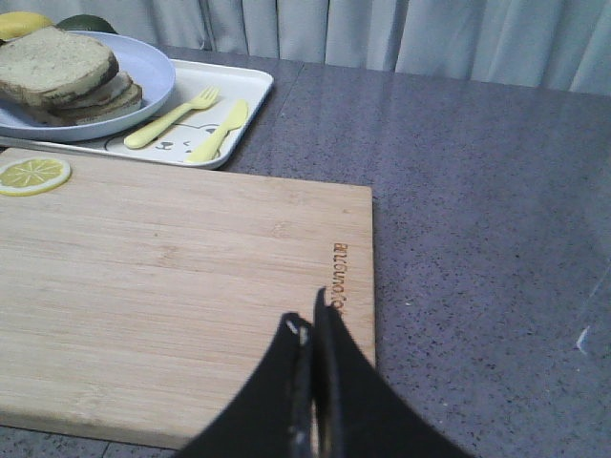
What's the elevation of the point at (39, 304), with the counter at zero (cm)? About 1.5cm.
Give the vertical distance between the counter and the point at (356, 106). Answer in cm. About 0.0cm.
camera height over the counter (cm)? About 23.2cm.
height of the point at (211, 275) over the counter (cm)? About 1.6cm.
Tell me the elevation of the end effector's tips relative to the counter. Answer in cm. About 13.8cm.
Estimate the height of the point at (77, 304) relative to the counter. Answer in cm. About 1.5cm.
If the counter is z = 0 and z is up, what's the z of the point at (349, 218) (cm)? About 1.7cm.
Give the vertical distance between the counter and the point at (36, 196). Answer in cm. About 1.6cm.
